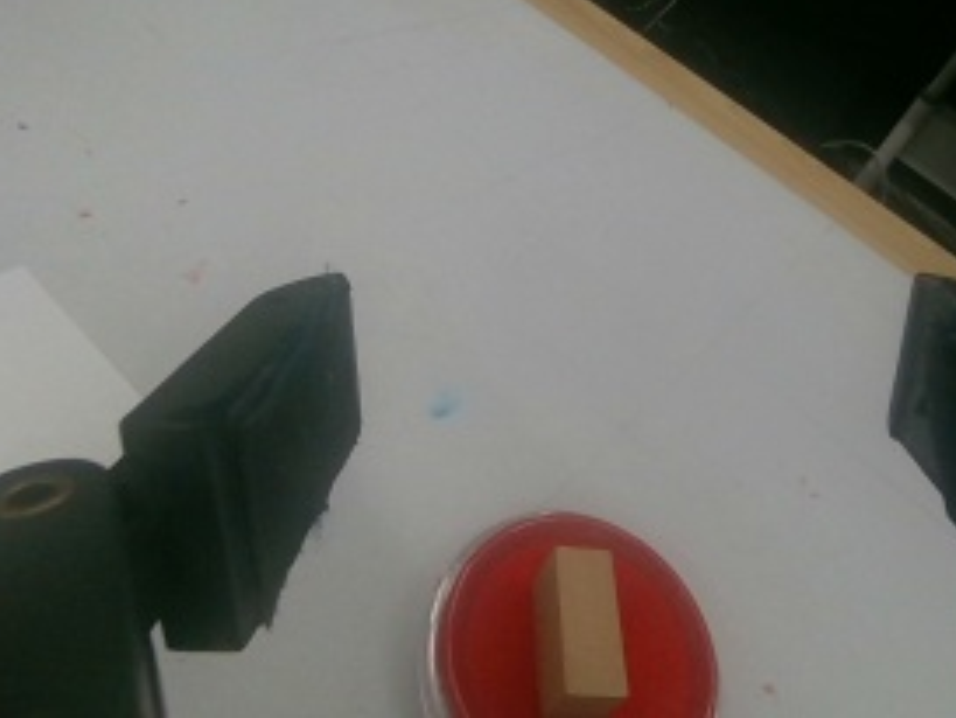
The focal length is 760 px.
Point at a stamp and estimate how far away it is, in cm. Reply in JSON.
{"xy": [579, 621], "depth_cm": 17.6}
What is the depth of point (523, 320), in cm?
29.2
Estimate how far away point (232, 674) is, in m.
0.179
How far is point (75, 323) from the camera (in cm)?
22.7
